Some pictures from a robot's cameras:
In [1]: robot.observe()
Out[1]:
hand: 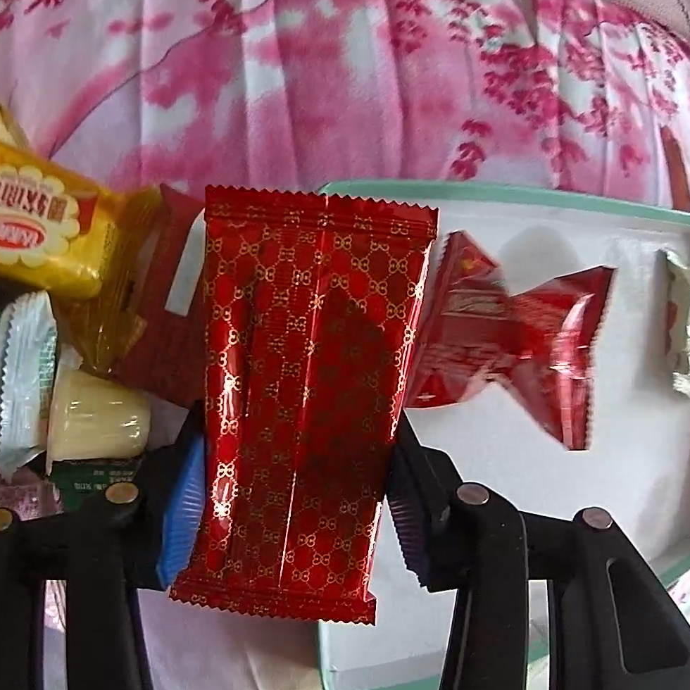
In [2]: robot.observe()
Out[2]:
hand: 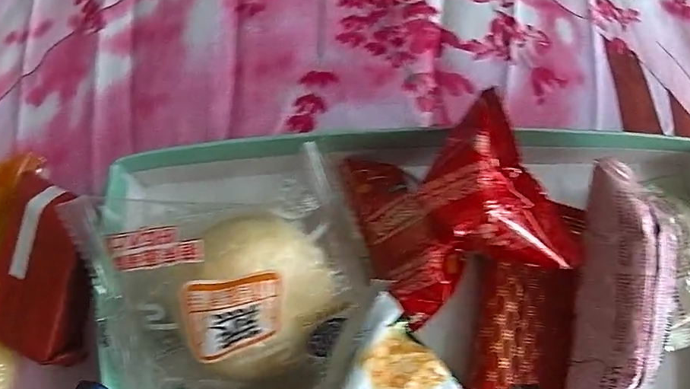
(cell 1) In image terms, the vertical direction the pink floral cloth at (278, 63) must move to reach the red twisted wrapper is down.
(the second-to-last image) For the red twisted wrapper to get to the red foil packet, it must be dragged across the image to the left.
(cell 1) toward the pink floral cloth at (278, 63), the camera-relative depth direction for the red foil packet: farther
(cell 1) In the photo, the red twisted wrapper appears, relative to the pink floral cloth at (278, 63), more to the right.
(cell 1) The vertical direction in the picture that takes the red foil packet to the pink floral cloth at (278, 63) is up.
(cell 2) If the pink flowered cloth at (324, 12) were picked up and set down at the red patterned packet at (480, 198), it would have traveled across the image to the right.
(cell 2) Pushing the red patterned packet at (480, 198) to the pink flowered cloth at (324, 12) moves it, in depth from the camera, farther
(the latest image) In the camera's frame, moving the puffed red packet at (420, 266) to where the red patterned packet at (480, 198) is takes 1.7 centimeters right, 2.2 centimeters up and 1.5 centimeters back.
